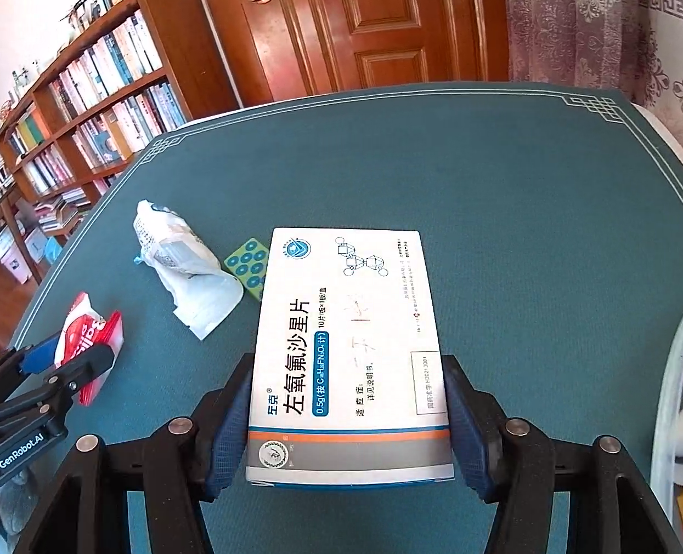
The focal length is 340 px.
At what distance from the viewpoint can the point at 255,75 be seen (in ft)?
2.957

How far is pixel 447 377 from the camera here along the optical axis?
9.9cm

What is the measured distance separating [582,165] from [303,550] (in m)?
0.341

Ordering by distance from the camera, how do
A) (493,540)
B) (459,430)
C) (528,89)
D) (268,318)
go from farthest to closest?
(528,89), (268,318), (459,430), (493,540)

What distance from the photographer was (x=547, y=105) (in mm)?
300

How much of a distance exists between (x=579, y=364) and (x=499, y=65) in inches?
34.61

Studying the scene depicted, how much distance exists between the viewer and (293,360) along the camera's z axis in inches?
4.14

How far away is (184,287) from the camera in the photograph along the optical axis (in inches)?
8.52

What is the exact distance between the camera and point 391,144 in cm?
30.5

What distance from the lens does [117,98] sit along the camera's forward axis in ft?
2.676

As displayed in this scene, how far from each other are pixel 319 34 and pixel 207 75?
13.94 inches

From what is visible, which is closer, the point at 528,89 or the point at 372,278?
the point at 372,278

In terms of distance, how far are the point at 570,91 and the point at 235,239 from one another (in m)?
0.442

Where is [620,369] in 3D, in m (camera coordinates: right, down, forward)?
(0.150, 0.051, 0.131)

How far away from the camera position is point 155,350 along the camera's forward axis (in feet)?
0.714

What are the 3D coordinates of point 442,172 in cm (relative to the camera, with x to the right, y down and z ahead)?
(8.3, -8.6, 26.1)

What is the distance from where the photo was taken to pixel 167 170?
408mm

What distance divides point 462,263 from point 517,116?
0.710 ft

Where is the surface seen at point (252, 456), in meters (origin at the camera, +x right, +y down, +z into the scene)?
(-0.026, 0.053, 0.087)

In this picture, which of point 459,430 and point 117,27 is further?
point 117,27

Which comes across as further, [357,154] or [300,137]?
[300,137]

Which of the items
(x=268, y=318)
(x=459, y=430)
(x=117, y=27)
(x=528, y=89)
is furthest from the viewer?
(x=117, y=27)

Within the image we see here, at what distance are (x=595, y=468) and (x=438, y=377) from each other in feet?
0.191
